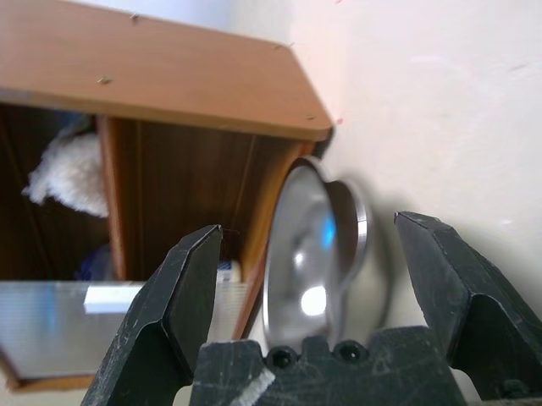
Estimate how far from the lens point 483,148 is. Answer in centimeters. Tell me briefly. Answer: Estimated at 11.7 cm.
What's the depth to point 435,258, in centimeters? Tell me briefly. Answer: Close to 8.4 cm.
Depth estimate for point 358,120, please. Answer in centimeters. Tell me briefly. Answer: Depth: 20.9 cm.
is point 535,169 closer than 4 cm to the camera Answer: nope
